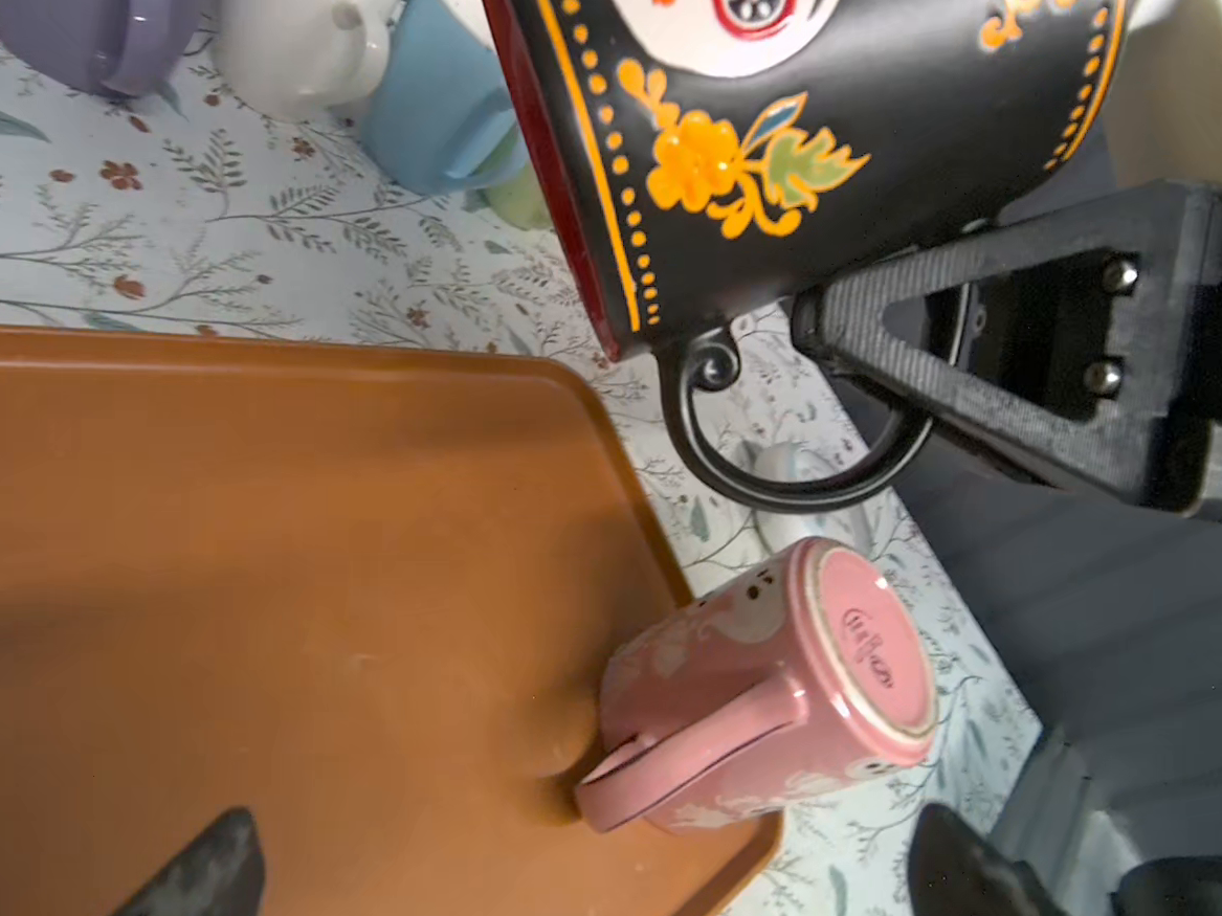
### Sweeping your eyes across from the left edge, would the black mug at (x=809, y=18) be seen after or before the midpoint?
after

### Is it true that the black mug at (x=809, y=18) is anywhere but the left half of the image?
yes

